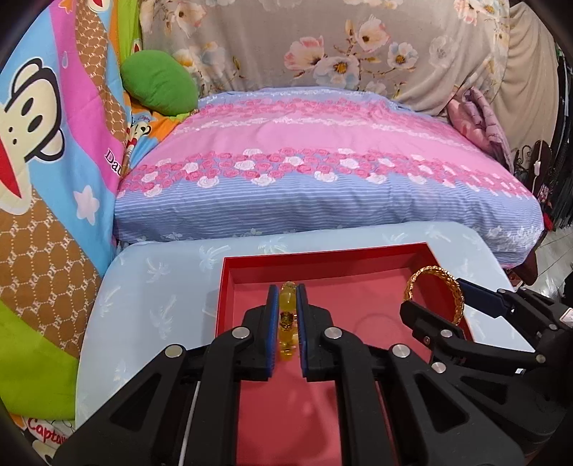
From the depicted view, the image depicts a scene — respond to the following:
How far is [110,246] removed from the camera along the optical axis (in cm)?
29.2

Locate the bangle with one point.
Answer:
[435, 290]

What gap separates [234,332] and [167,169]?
408 millimetres

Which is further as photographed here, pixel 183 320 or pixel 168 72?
pixel 168 72

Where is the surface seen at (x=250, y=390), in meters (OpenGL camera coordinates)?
(-0.033, -0.147, -0.166)

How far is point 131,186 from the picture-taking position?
34.2 centimetres

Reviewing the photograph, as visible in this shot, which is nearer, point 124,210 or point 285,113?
point 124,210

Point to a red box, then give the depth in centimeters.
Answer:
(322, 259), 23.3 centimeters

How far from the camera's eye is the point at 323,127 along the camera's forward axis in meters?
0.54

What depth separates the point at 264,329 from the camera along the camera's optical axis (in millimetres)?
80

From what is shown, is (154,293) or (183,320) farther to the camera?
(154,293)

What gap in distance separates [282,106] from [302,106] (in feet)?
0.24

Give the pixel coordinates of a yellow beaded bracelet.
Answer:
[288,319]

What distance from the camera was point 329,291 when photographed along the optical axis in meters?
0.24

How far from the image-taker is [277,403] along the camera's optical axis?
15.8 cm

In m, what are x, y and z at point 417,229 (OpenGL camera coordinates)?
(0.214, 0.005, -0.316)

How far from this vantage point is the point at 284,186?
33.3 cm

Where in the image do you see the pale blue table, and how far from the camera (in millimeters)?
(161, 287), 247 millimeters

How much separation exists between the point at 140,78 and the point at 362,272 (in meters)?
0.79

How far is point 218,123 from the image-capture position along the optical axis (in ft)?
1.84

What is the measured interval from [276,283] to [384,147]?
0.42 meters

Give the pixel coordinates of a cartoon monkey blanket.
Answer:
(43, 143)

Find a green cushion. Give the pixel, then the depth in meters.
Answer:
[158, 82], 0.494 meters
